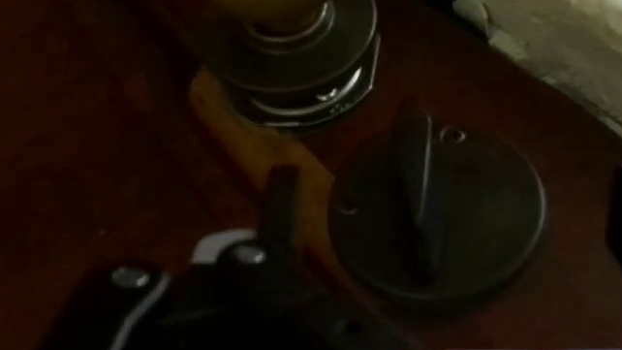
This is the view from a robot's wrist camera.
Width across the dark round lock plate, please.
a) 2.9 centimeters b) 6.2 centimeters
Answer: b)
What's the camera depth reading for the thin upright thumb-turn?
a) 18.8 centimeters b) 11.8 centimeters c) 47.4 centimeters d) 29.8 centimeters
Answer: a)
